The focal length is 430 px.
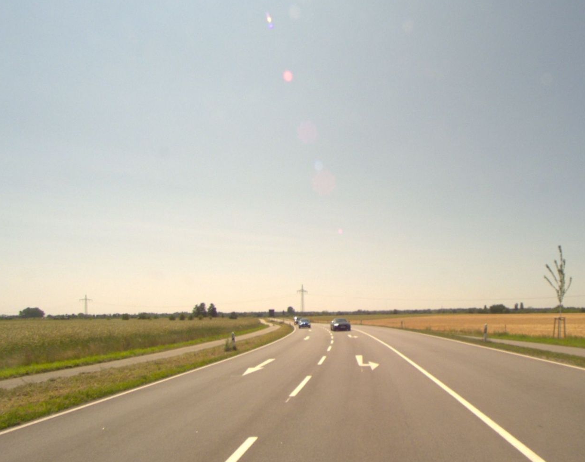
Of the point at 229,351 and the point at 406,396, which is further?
the point at 229,351

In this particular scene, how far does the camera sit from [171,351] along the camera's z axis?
26.9 meters

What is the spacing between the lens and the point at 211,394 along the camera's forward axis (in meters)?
9.95

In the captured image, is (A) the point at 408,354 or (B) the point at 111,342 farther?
(B) the point at 111,342

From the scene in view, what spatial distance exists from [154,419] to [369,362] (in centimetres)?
877

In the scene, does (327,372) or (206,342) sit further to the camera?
(206,342)

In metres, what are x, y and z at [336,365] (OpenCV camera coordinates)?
(1.57, 4.64, 14.42)

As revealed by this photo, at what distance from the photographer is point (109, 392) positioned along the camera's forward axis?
425 inches

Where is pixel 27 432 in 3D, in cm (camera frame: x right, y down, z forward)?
(-426, 335, 744)

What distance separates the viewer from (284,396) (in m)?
9.03

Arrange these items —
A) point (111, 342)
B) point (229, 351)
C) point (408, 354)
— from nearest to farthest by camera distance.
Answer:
1. point (408, 354)
2. point (229, 351)
3. point (111, 342)

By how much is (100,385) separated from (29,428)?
193 inches

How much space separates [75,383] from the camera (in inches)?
529

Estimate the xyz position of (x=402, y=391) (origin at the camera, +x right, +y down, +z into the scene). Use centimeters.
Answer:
(244, 351, 881)

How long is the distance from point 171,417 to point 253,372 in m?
6.35

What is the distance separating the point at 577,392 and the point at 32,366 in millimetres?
20183

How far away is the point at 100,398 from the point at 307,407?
16.9ft

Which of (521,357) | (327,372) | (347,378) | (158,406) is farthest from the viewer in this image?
(521,357)

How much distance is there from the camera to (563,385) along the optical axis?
8.17 m

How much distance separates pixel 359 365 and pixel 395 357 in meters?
3.05

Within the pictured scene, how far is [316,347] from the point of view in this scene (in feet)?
77.7

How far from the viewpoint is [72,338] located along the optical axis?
23272 mm

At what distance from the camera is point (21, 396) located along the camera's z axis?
37.9 ft
